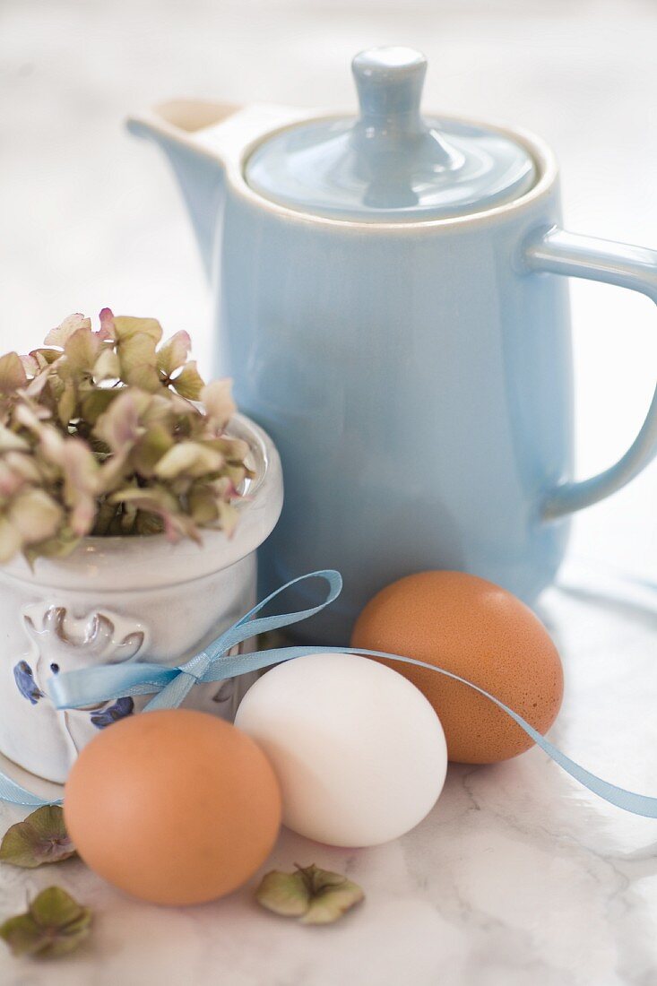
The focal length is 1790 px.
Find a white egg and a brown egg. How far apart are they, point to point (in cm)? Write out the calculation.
White egg: pixel (347, 747), depth ~ 43.7 cm
Brown egg: pixel (173, 806), depth ~ 41.7 cm
Gap in the image plane ~ 4.2 cm
Depth gap = 43.7 - 41.7 = 2.0 cm
Straight-line distance = sqrt(gap in the image plane**2 + depth gap**2) = sqrt(4.2**2 + 2.0**2) = 4.7 cm
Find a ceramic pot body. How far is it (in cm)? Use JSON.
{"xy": [401, 393], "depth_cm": 48.5}
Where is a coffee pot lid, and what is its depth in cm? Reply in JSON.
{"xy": [391, 156], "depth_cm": 49.7}
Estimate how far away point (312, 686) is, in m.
0.45
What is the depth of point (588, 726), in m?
0.50
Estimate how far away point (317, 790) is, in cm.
43.9
